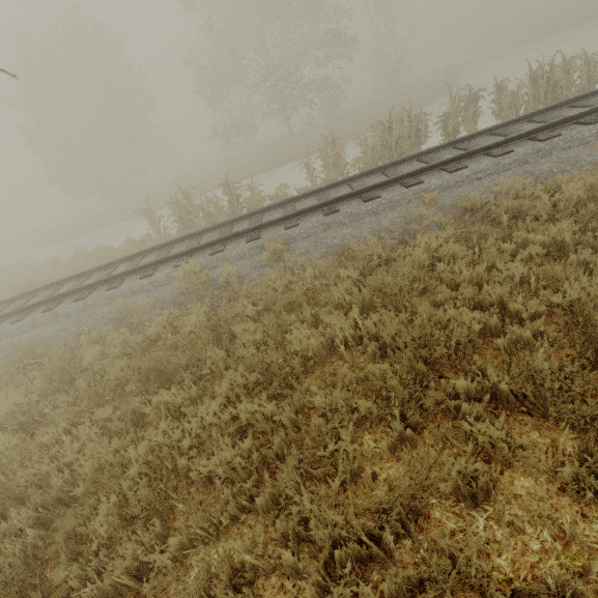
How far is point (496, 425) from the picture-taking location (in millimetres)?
2902

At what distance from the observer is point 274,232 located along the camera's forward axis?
8.12 meters

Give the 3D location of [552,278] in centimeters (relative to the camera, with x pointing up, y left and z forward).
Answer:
(27, -329, 443)

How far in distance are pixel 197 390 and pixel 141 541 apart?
1852 mm

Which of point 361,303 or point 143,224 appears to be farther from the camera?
point 143,224

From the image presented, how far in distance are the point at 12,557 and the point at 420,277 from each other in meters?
5.68

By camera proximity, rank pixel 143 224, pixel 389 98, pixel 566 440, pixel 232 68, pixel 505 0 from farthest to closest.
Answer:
pixel 505 0 > pixel 389 98 > pixel 232 68 > pixel 143 224 > pixel 566 440

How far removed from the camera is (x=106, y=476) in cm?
372

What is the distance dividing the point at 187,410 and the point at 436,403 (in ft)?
10.1

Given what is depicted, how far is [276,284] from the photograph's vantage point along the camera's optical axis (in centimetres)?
616

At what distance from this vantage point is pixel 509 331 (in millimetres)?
3976

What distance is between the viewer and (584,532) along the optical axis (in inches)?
97.4

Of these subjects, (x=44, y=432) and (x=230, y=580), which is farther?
(x=44, y=432)

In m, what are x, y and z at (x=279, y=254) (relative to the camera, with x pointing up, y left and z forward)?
(0.96, 0.43, 7.08)

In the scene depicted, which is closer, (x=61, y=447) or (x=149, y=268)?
(x=61, y=447)

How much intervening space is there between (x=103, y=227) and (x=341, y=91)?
21681 millimetres

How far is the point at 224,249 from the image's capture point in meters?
8.24

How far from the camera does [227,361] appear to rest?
5.13 m

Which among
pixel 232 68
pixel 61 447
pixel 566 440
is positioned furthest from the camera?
pixel 232 68

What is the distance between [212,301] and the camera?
270 inches

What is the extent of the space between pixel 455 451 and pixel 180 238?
358 inches

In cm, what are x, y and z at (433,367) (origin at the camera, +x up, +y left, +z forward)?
(-77, -151, 380)
